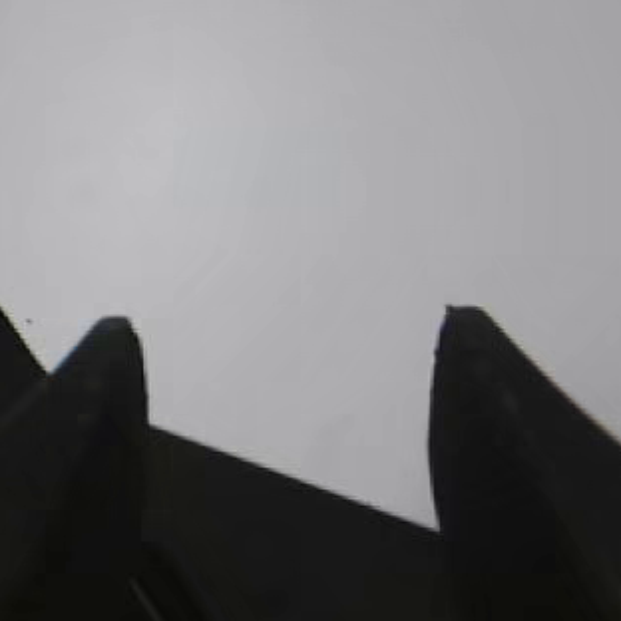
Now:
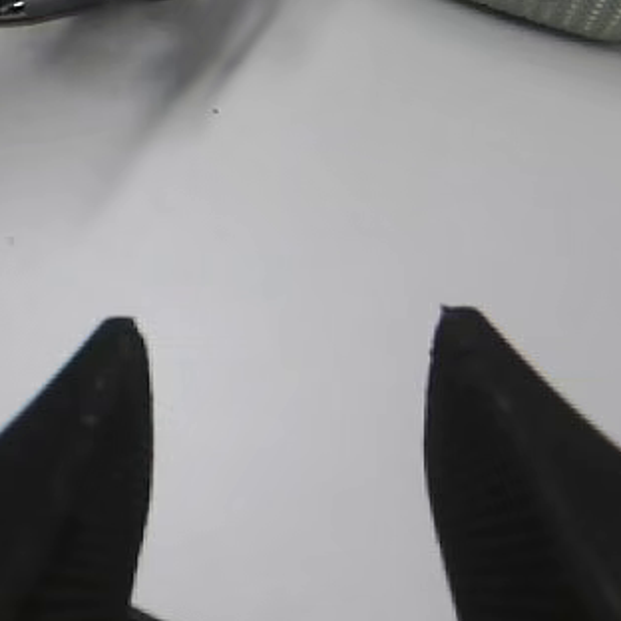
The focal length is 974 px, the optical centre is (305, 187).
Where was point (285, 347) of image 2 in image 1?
[301, 140]
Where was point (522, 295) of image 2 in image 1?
[563, 48]
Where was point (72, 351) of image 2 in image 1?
[68, 169]
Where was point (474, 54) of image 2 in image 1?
out of view
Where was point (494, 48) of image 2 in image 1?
out of view
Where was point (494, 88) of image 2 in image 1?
out of view
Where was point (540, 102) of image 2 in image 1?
out of view
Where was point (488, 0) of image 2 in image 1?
out of view
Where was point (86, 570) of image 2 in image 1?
on the gripper
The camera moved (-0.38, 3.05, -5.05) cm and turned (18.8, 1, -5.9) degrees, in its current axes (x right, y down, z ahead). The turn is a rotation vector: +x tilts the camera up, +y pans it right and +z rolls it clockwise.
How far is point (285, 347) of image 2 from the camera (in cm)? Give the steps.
Same point in image 1: (301, 140)
Lens distortion: small
With the camera's turn undone = (301, 140) rotated by (-18.8, -1, 5.9) degrees = (271, 465)
Parallax in y = 465 − 347 = 118 px
Pixels from centre = 465 − 187 = 278 px
Depth = (focal length × move down − pixels from centre × move ahead) / parallax = (974 × 3.05 − 278 × (-5.05)) / 118 = (2970.7 − (-1403.9)) / 118 = 4374.6 / 118 = 37.1 cm
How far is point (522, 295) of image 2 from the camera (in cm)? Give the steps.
Same point in image 1: (563, 48)
Lens distortion: small
With the camera's turn undone = (563, 48) rotated by (-18.8, -1, 5.9) degrees = (544, 397)
Parallax in y = 397 − 295 = 102 px
Pixels from centre = 397 − 187 = 210 px
Depth = (focal length × move down − pixels from centre × move ahead) / parallax = (974 × 3.05 − 210 × (-5.05)) / 102 = (2970.7 − (-1060.5)) / 102 = 4031.2 / 102 = 39.5 cm
